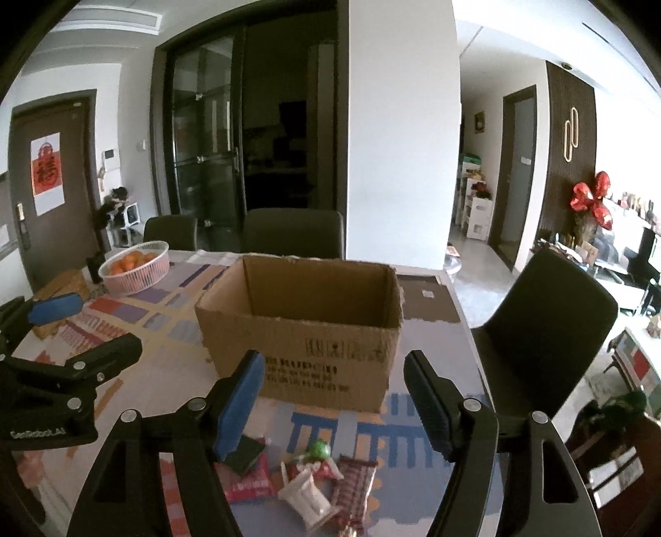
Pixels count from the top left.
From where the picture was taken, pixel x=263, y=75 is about 1.2 metres away.
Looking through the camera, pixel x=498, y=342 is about 0.7 metres away.
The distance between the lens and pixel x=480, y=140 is 3.1 metres.
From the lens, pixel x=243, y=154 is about 1.5 metres away.
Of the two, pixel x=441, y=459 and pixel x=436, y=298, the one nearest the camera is pixel x=441, y=459.
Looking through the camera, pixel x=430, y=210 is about 1.3 metres away.
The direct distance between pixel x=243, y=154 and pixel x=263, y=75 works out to 0.6 metres.
